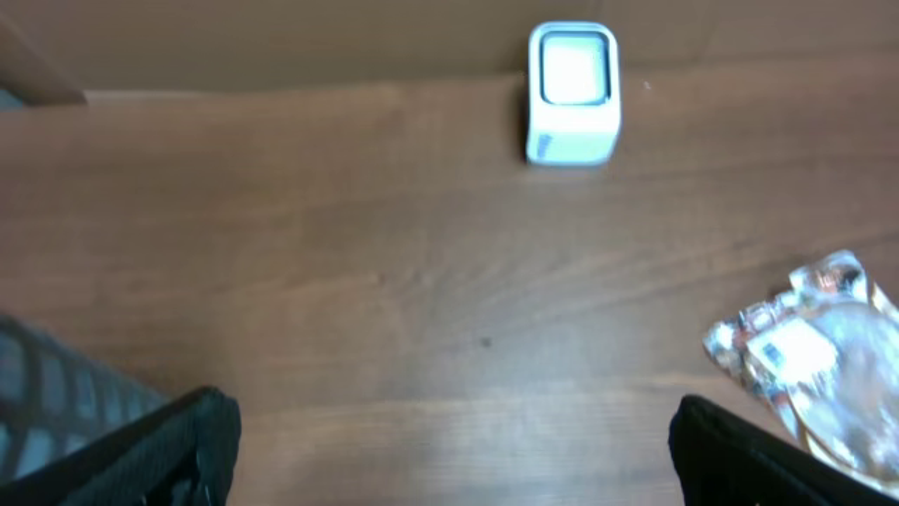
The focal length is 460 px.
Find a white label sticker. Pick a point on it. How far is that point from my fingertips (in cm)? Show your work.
Where the fingertips would meet: at (447, 416), depth ≈ 9.5 cm
White label sticker: at (791, 349), depth ≈ 37.9 cm
Ahead = object depth - fingertip depth = 37.9 - 9.5 = 28.4 cm
Right of the fingertips ≈ 28.5 cm
Down from the fingertips ≈ 4.6 cm
Distance = √(ahead² + right² + down²) = √(28.4² + 28.5² + 4.6²) = 40.5 cm
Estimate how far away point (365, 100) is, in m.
0.541
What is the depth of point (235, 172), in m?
0.496
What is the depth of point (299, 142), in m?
0.514
